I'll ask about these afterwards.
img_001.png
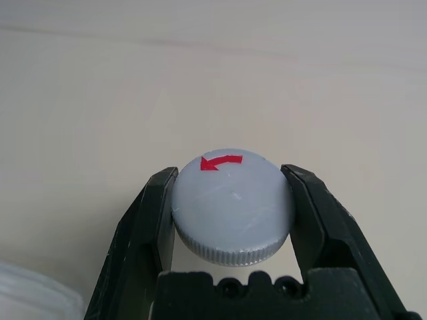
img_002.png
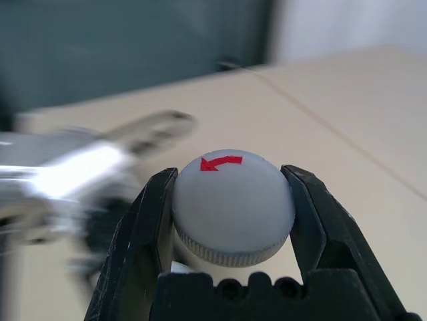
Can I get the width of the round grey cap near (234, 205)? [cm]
4.8
